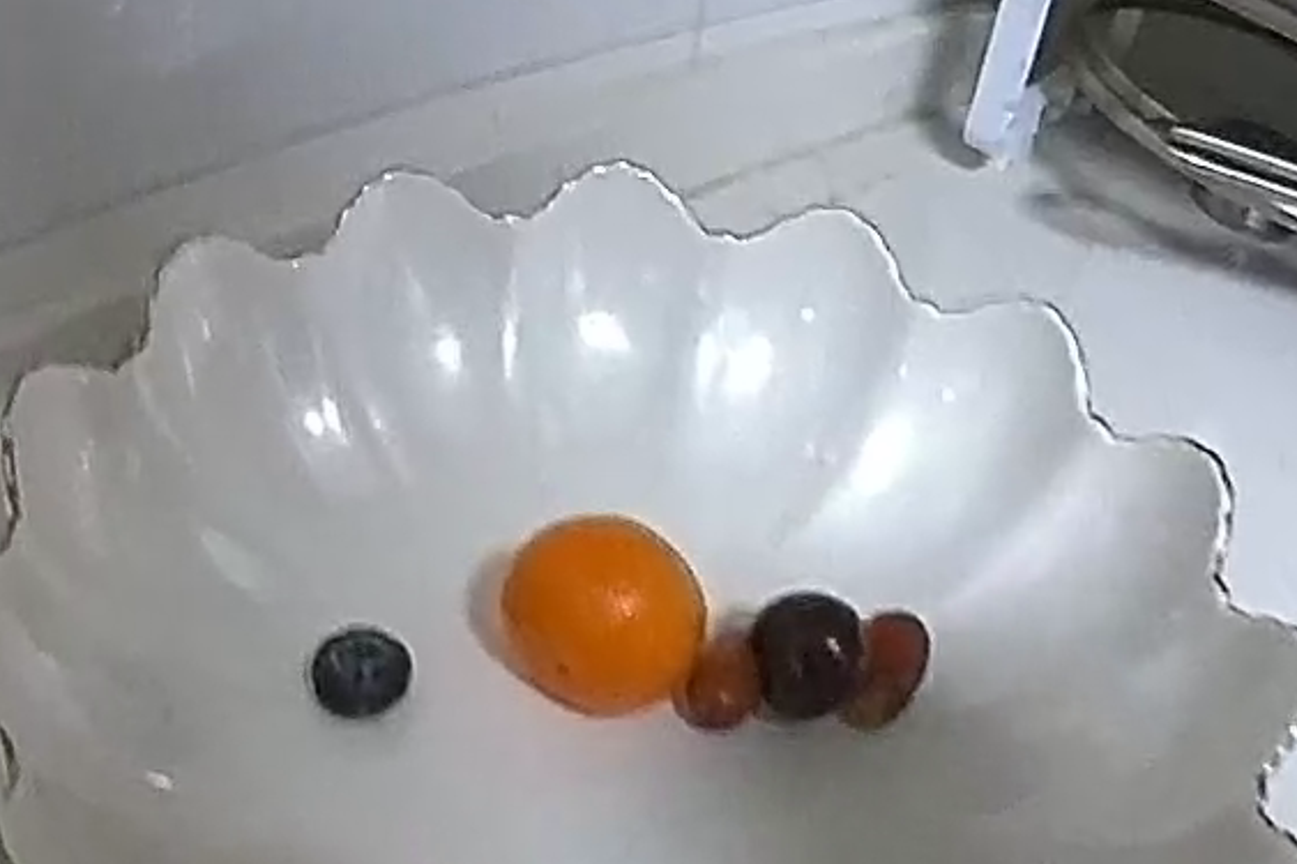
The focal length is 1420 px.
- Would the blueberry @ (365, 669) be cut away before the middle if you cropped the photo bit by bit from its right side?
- No
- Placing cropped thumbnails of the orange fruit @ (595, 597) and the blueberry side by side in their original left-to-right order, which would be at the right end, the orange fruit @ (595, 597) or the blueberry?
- The orange fruit
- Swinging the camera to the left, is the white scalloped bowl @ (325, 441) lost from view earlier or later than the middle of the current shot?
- Later
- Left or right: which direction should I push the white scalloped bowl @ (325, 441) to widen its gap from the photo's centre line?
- Left
